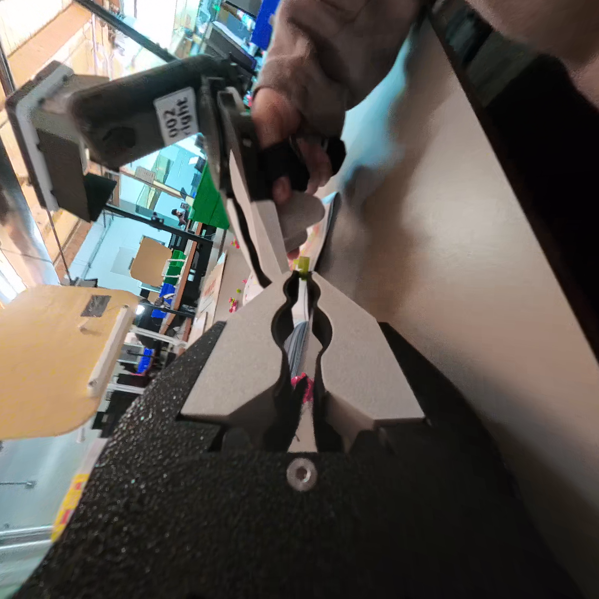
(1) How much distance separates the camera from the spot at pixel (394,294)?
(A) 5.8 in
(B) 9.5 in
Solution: A
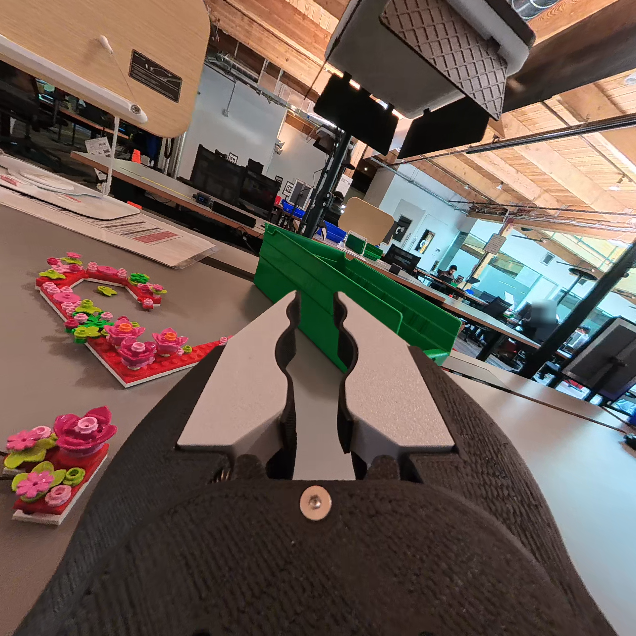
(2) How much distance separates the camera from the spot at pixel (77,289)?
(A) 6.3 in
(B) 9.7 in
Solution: B
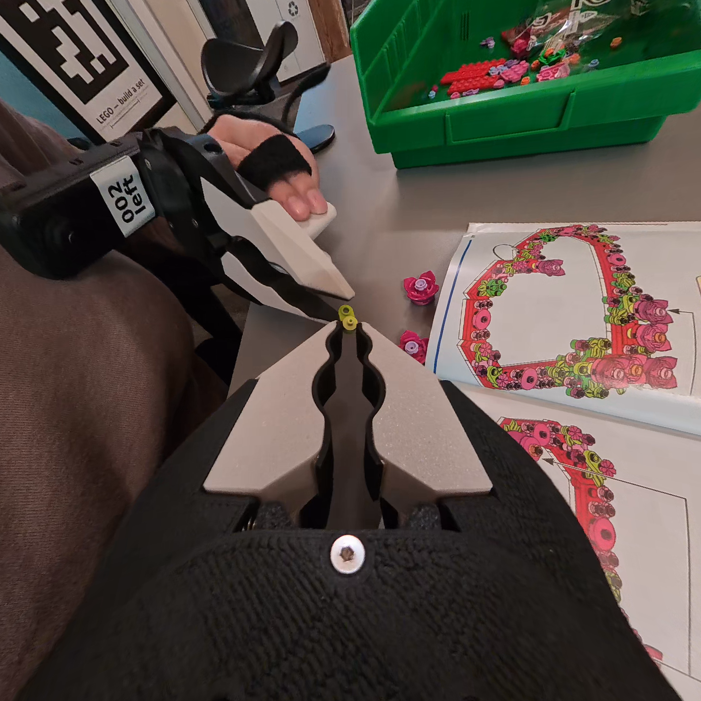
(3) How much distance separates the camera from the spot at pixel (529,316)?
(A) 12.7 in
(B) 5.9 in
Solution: B
